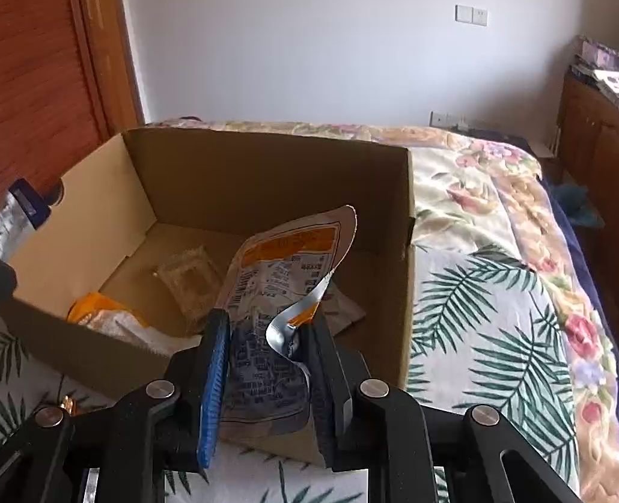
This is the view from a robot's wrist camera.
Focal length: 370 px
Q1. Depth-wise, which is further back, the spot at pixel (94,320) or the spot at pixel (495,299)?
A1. the spot at pixel (495,299)

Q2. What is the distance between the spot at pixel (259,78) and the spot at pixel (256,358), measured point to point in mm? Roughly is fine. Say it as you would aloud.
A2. two thousand ninety-one millimetres

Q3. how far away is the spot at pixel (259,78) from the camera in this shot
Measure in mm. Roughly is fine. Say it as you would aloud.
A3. one thousand nine hundred nineteen millimetres

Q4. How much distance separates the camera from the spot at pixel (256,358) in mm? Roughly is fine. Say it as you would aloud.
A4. one hundred five millimetres

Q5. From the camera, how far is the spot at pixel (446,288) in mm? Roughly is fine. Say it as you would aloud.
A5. three hundred fifty-two millimetres

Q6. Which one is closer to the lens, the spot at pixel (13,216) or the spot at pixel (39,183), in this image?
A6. the spot at pixel (13,216)

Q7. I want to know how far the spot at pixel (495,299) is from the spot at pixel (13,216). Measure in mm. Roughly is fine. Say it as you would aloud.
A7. three hundred ninety-five millimetres

